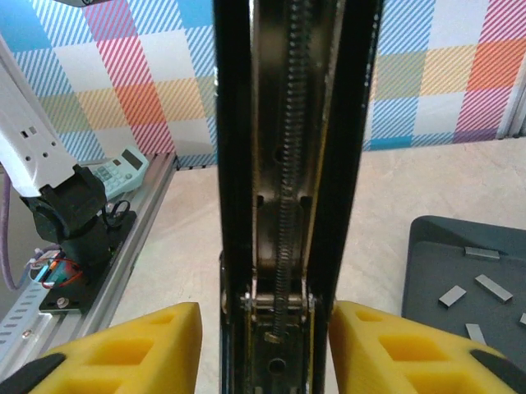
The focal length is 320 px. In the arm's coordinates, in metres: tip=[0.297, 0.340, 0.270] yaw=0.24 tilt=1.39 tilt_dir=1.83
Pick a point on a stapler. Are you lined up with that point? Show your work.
Stapler: at (279, 165)
Spot straight below the gripper: (264, 319)
Error right in the image ≈ 0.007 m
Error up in the image ≈ 0.002 m
Image right, in the arm's axes = (cos(yaw), sin(yaw)) = (cos(0.24), sin(0.24)) = (0.971, 0.238)
Image up, in the arm's axes = (-sin(yaw), cos(yaw)) = (-0.238, 0.971)
Move = error right × image right + error up × image up = 0.007 × (0.971, 0.238) + 0.002 × (-0.238, 0.971) = (0.006, 0.004) m
Target = tip + move = (0.297, 0.340) + (0.006, 0.004) = (0.303, 0.344) m
Distance to move = √(0.006² + 0.004²) = 0.007 m
Lined up (within 0.02 m)? 0.007 < 0.02, so yes
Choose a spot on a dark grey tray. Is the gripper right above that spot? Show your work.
Dark grey tray: at (428, 270)
Spot straight below the gripper: (264, 319)
Error right in the image ≈ 0.186 m
Error up in the image ≈ 0.212 m
Image right, in the arm's axes = (cos(yaw), sin(yaw)) = (cos(0.24), sin(0.24)) = (0.971, 0.238)
Image up, in the arm's axes = (-sin(yaw), cos(yaw)) = (-0.238, 0.971)
Move = error right × image right + error up × image up = 0.186 × (0.971, 0.238) + 0.212 × (-0.238, 0.971) = (0.130, 0.250) m
Target = tip + move = (0.297, 0.340) + (0.130, 0.250) = (0.427, 0.590) m
Distance to move = √(0.130² + 0.250²) = 0.282 m
Lined up (within 0.02 m)? 0.282 ≥ 0.02, so no
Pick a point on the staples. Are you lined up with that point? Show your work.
Staples: at (482, 283)
Spot straight below the gripper: (264, 319)
Error right in the image ≈ 0.230 m
Error up in the image ≈ 0.180 m
Image right, in the arm's axes = (cos(yaw), sin(yaw)) = (cos(0.24), sin(0.24)) = (0.971, 0.238)
Image up, in the arm's axes = (-sin(yaw), cos(yaw)) = (-0.238, 0.971)
Move = error right × image right + error up × image up = 0.230 × (0.971, 0.238) + 0.180 × (-0.238, 0.971) = (0.180, 0.230) m
Target = tip + move = (0.297, 0.340) + (0.180, 0.230) = (0.477, 0.570) m
Distance to move = √(0.180² + 0.230²) = 0.292 m
Lined up (within 0.02 m)? 0.292 ≥ 0.02, so no
